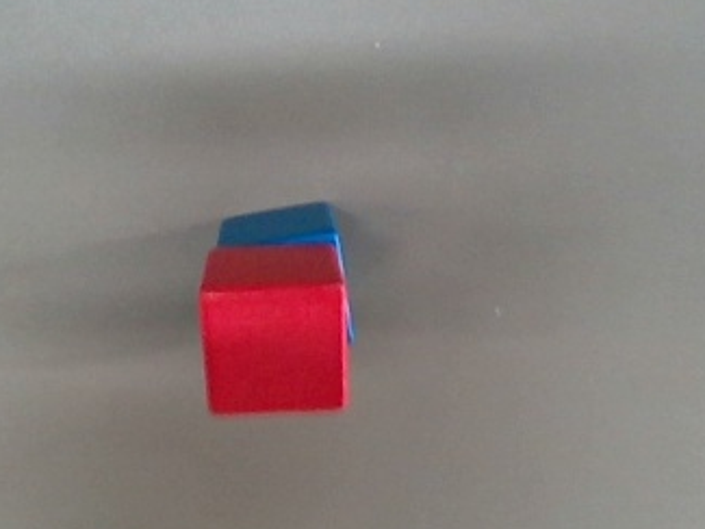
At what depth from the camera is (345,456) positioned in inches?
16.27

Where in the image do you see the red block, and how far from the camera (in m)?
[278,345], 0.274 m

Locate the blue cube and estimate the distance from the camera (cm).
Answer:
(287, 224), 34.7 cm

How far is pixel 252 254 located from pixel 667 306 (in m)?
0.206

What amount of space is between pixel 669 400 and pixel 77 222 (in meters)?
0.294

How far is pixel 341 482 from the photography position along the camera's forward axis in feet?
1.372

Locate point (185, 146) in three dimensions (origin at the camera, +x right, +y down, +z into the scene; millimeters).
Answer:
(-72, -50, 358)

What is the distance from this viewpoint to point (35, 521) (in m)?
0.409

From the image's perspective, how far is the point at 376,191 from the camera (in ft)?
1.224

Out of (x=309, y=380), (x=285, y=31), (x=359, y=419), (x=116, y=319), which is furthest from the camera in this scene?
(x=359, y=419)

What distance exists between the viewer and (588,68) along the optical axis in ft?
1.200

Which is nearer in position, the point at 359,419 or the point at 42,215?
the point at 42,215

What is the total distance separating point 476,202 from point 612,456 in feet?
0.501

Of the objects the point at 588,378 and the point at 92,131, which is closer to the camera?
the point at 92,131

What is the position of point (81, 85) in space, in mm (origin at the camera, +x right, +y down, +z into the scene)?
(-113, -75, 346)

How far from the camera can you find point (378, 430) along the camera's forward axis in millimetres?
411

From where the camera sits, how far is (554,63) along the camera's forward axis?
36.4 centimetres

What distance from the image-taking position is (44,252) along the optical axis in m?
0.366
